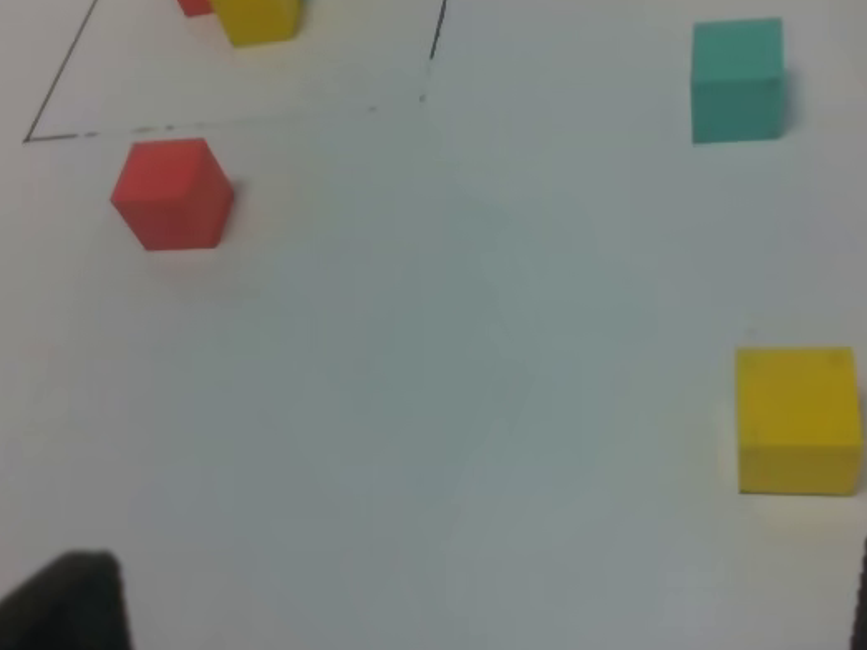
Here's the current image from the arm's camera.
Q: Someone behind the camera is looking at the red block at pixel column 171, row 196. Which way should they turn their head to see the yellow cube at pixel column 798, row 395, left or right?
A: Right.
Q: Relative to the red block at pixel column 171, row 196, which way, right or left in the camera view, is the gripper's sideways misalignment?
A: Right.
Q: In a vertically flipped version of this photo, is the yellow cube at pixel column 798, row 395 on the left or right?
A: Right.
